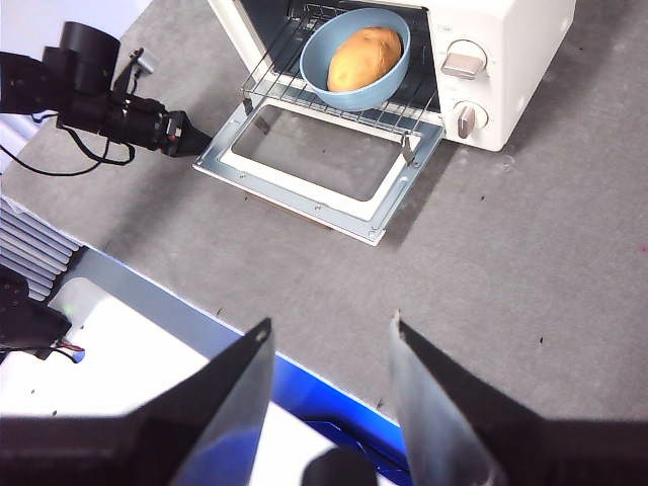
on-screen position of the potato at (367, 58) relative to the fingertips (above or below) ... above
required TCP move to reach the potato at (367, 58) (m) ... 0.036 to the right, then 0.078 up, then 0.383 forward
